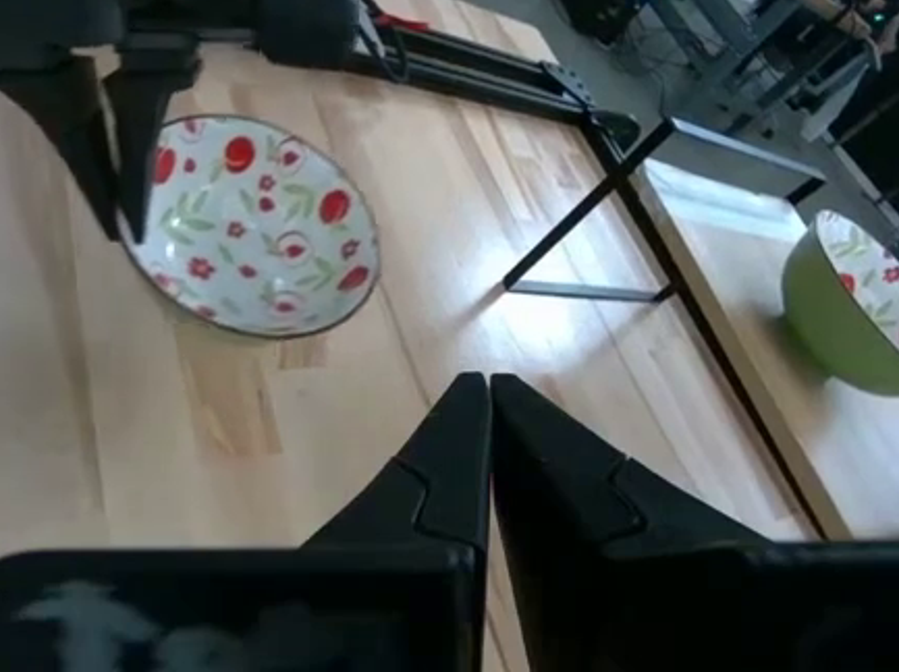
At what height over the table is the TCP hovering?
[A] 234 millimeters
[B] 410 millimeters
[A]

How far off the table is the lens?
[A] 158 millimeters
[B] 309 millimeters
[B]

